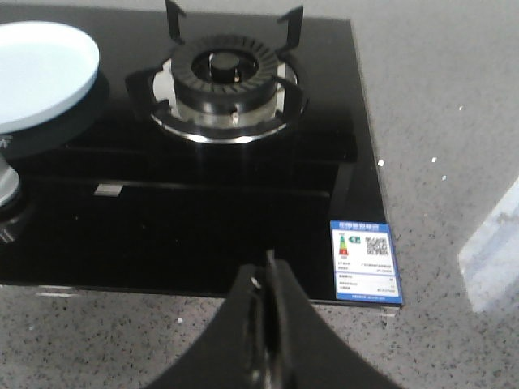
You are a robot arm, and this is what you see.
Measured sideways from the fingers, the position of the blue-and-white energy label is 3.0 in right.
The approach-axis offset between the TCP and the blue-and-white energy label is 6.4 in.
